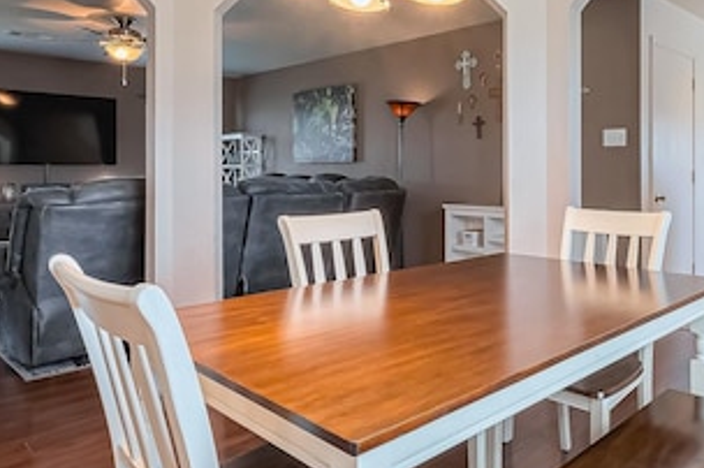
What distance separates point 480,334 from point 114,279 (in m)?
2.84

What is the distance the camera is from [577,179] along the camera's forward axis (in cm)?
293

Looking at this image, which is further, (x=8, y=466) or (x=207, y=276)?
(x=207, y=276)

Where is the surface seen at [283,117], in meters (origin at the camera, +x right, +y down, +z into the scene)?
(-0.79, -1.51, 7.46)

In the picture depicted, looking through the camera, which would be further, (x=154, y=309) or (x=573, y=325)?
(x=573, y=325)

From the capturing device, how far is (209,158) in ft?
10.9

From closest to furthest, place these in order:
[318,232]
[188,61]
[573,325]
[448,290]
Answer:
[573,325] → [448,290] → [318,232] → [188,61]

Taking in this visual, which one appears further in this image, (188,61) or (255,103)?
(255,103)

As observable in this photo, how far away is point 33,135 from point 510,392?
7032 mm

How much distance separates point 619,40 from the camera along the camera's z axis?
3.92 m

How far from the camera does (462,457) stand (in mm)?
2339

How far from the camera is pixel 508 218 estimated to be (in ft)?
10.1

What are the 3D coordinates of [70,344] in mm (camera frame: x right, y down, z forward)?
(-1494, 570, 3568)

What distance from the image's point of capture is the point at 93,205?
344 cm

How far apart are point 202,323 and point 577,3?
241 cm

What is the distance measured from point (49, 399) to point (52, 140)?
4685mm

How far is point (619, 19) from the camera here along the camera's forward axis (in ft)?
12.8

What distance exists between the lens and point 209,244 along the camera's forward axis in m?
3.34

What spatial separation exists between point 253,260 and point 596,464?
3122mm

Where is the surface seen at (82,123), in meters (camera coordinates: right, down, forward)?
(-3.04, -1.33, 7.22)

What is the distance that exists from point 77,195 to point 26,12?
2.63 metres

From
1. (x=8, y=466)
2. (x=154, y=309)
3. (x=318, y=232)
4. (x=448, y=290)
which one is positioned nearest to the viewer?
(x=154, y=309)

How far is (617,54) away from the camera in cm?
394
